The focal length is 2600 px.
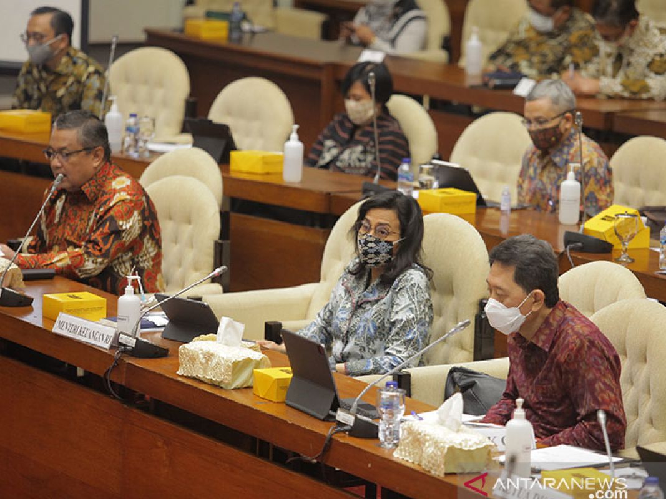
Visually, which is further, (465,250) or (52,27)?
(52,27)

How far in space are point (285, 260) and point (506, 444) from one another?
5.92 metres

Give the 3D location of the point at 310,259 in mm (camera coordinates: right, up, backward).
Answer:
(-96, -42, -11172)

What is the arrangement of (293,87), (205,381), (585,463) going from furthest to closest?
(293,87)
(205,381)
(585,463)

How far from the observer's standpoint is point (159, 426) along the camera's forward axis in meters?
6.91

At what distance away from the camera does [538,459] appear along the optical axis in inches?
222

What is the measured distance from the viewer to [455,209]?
34.0 ft

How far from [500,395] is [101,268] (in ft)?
8.10

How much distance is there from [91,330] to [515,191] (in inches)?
207

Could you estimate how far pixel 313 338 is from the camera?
27.3 ft

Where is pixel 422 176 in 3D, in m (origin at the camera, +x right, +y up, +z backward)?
(0.38, 0.31, -11.00)

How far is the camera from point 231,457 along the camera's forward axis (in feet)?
21.4

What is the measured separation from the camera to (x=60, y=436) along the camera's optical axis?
24.8 feet

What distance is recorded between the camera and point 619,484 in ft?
17.7

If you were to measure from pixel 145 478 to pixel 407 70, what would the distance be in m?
9.52

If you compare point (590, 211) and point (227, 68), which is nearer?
point (590, 211)

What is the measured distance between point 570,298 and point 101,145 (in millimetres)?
2432

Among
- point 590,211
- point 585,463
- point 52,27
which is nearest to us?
point 585,463

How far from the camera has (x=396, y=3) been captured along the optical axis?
1911 centimetres

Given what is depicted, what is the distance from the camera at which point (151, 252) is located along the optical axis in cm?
951

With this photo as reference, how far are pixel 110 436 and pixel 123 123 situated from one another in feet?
24.7

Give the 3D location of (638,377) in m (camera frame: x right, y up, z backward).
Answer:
(0.81, -0.34, -6.87)

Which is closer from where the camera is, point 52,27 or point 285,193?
point 285,193
